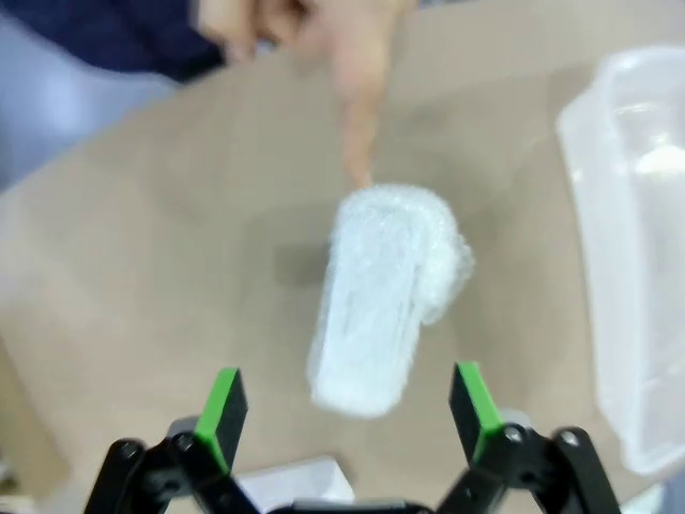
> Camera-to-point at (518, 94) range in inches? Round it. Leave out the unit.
11
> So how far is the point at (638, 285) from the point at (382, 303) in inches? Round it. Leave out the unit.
7
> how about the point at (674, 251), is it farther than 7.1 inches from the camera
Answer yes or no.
Yes
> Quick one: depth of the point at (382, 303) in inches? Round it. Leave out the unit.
9
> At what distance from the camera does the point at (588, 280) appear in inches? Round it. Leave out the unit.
12
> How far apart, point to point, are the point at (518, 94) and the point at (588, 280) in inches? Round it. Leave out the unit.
7
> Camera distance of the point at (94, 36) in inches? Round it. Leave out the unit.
10
